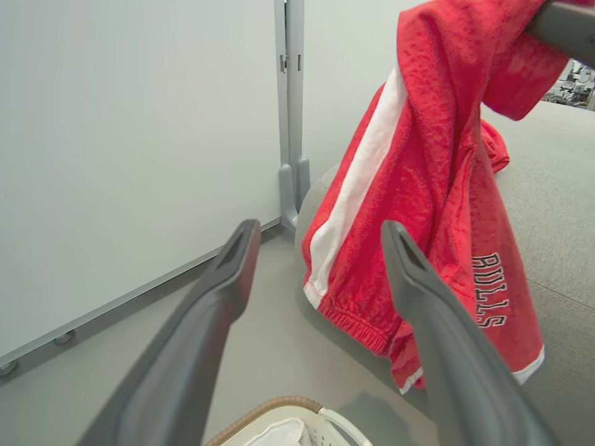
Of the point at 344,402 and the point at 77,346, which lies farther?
the point at 77,346

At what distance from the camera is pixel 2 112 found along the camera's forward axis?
0.400 m

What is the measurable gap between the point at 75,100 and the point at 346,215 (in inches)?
18.76

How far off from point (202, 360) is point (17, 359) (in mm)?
794

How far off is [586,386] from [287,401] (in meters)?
0.343

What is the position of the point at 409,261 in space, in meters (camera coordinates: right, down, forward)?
(0.033, 0.011, 0.087)

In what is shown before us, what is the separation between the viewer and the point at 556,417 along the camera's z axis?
1.079 feet

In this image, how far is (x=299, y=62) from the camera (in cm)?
70.8

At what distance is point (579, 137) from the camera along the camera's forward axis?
2.002ft

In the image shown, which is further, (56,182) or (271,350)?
(271,350)

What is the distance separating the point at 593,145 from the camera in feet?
1.877

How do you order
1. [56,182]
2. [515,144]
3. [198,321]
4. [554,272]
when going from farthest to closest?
1. [515,144]
2. [56,182]
3. [554,272]
4. [198,321]

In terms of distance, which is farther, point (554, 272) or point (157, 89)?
point (157, 89)

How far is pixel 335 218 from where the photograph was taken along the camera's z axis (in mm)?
217

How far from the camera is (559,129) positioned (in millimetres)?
654

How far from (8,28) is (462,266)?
575 millimetres

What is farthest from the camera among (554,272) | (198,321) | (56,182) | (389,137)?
(56,182)

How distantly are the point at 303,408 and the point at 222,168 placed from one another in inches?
19.70

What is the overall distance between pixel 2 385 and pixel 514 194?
3.088 ft

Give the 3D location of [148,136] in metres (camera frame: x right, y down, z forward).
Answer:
(-0.269, -0.157, 0.548)

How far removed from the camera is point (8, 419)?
1.662ft

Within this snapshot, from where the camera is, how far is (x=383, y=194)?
19.8 centimetres

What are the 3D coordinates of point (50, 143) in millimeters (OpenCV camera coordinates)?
(-372, -120, 453)
